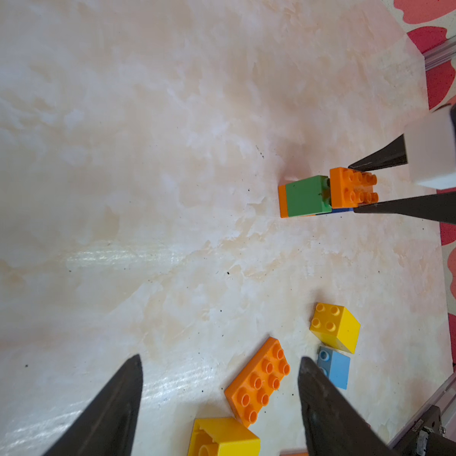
If I'm looking through this camera, how far away is the yellow brick at 335,326?
Answer: Somewhere near 25.8 cm.
Looking at this photo, what's the depth of the green lego brick at 307,192?
Answer: It's 23.6 cm away.
how long is the orange brick at 257,382 actually, not in the image
Answer: Roughly 6.2 cm.
